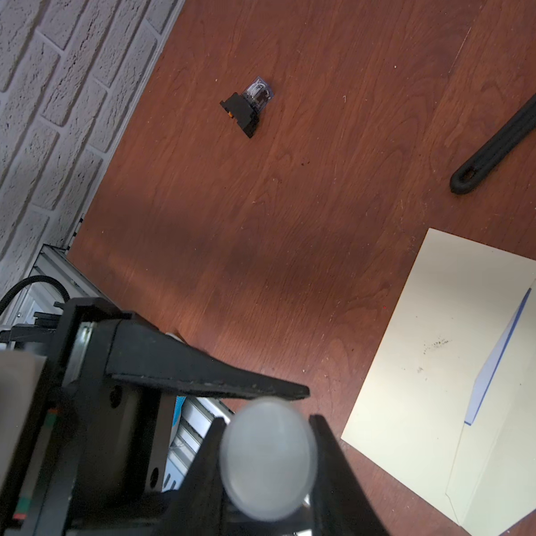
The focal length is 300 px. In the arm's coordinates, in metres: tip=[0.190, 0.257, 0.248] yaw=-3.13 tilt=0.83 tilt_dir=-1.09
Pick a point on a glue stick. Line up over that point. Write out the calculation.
Glue stick: at (270, 463)
Spot straight below the gripper: (264, 433)
Gap right in the picture ≈ 0.008 m
Gap up in the picture ≈ -0.003 m
Picture right, in the arm's axes = (cos(yaw), sin(yaw)) = (cos(-3.13), sin(-3.13)) = (-1.000, -0.012)
Picture up, in the arm's axes = (-sin(yaw), cos(yaw)) = (0.012, -1.000)
Move = gap right · picture right + gap up · picture up = 0.008 · (-1.000, -0.012) + (-0.003) · (0.012, -1.000) = (-0.008, 0.003) m
Target = tip + move = (0.190, 0.257) + (-0.008, 0.003) = (0.182, 0.260) m
Distance to move = √((-0.008)² + 0.003²) = 0.009 m
Lined up to begin with (within 0.02 m)? 0.009 < 0.02, so yes
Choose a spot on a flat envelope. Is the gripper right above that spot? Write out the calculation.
Flat envelope: at (436, 371)
Spot straight below the gripper: (264, 433)
Gap right in the picture ≈ 0.061 m
Gap up in the picture ≈ 0.001 m
Picture right, in the arm's axes = (cos(yaw), sin(yaw)) = (cos(-3.13), sin(-3.13)) = (-1.000, -0.012)
Picture up, in the arm's axes = (-sin(yaw), cos(yaw)) = (0.012, -1.000)
Move = gap right · picture right + gap up · picture up = 0.061 · (-1.000, -0.012) + 0.001 · (0.012, -1.000) = (-0.061, -0.002) m
Target = tip + move = (0.190, 0.257) + (-0.061, -0.002) = (0.129, 0.255) m
Distance to move = √((-0.061)² + (-0.002)²) = 0.061 m
Lined up (within 0.02 m)? 0.061 ≥ 0.02, so no
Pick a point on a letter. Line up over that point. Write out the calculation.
Letter: at (499, 353)
Spot straight below the gripper: (264, 433)
Gap right in the picture ≈ 0.112 m
Gap up in the picture ≈ 0.017 m
Picture right, in the arm's axes = (cos(yaw), sin(yaw)) = (cos(-3.13), sin(-3.13)) = (-1.000, -0.012)
Picture up, in the arm's axes = (-sin(yaw), cos(yaw)) = (0.012, -1.000)
Move = gap right · picture right + gap up · picture up = 0.112 · (-1.000, -0.012) + 0.017 · (0.012, -1.000) = (-0.112, -0.018) m
Target = tip + move = (0.190, 0.257) + (-0.112, -0.018) = (0.078, 0.239) m
Distance to move = √((-0.112)² + (-0.018)²) = 0.113 m
Lined up to begin with (within 0.02 m)? 0.113 ≥ 0.02, so no
